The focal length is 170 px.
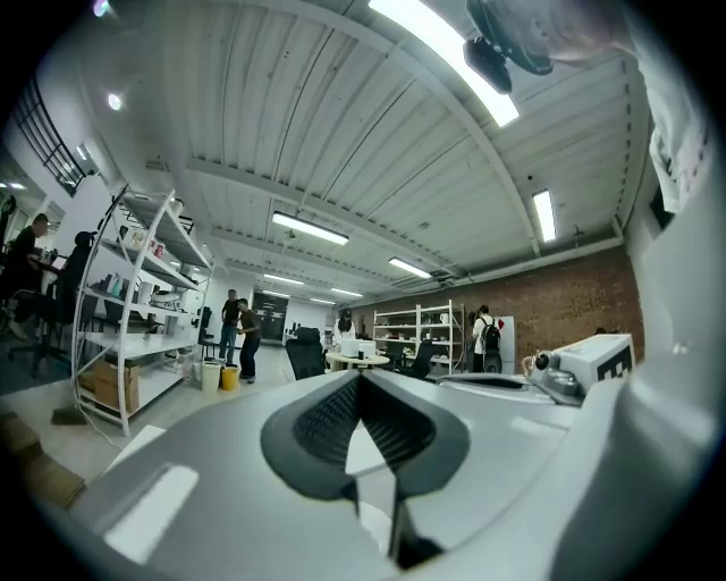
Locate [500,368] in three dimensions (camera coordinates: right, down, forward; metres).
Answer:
(2.156, 1.237, 2.068)

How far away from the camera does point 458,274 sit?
3405 mm

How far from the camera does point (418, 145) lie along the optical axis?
1269 millimetres

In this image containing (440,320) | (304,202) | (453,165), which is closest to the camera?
(453,165)

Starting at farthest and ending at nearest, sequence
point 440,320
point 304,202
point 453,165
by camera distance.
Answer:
point 440,320, point 304,202, point 453,165

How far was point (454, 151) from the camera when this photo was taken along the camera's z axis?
1.245 m

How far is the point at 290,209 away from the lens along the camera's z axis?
2.185 meters

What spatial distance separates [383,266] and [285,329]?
2970mm

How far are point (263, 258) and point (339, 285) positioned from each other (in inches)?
78.09

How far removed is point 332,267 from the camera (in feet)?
11.955

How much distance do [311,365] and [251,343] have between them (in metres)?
1.702

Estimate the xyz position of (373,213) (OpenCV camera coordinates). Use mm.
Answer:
(173, -1015, 2219)

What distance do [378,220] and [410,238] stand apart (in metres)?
0.675

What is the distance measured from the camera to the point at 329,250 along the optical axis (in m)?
3.274

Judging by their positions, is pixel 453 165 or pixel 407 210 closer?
pixel 453 165

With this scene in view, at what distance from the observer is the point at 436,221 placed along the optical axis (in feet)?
7.335

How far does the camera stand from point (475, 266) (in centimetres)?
330.1

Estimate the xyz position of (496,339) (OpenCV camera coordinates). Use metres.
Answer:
(2.019, 0.773, 2.113)

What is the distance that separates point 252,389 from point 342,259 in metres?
2.837

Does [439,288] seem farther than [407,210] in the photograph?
Yes

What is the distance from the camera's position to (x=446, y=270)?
10.602 feet

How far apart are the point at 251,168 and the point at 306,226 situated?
96.2cm

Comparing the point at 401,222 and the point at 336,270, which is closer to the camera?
the point at 401,222
